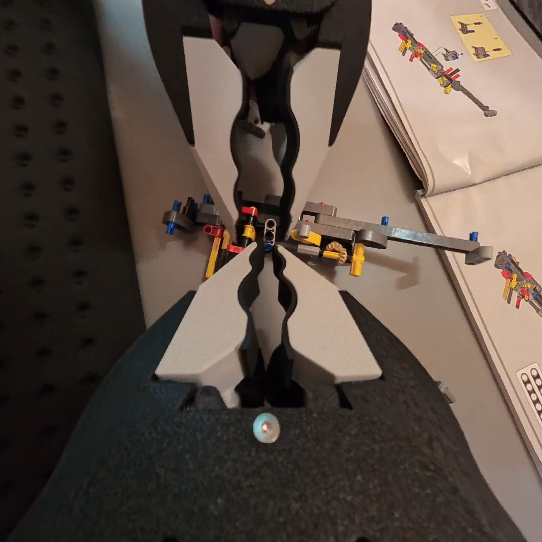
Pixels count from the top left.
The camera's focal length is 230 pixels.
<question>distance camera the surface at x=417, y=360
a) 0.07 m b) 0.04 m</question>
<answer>a)</answer>
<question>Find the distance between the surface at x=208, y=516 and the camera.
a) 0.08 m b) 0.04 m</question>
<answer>b)</answer>
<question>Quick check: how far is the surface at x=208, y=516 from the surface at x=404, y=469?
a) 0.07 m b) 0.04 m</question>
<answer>b)</answer>
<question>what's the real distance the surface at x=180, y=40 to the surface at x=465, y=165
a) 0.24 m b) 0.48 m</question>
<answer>a)</answer>
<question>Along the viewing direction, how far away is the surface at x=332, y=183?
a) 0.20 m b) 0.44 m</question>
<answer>a)</answer>
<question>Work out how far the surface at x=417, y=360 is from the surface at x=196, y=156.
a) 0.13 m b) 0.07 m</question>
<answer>a)</answer>
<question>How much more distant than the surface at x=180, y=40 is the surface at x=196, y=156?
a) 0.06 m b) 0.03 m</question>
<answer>b)</answer>
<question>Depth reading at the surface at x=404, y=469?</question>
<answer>0.04 m</answer>
